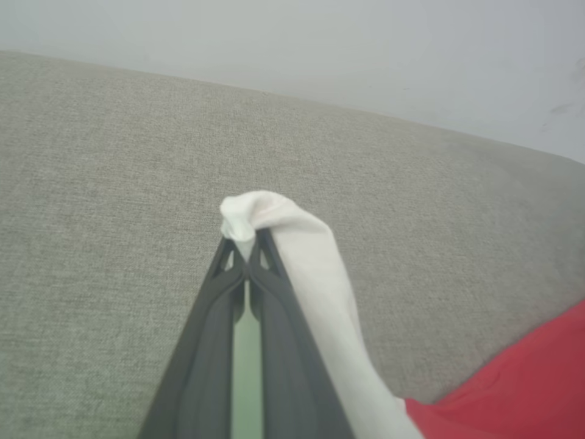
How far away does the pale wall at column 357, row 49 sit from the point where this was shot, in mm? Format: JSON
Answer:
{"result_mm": 514}
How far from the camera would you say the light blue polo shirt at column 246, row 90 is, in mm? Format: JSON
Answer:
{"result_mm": null}
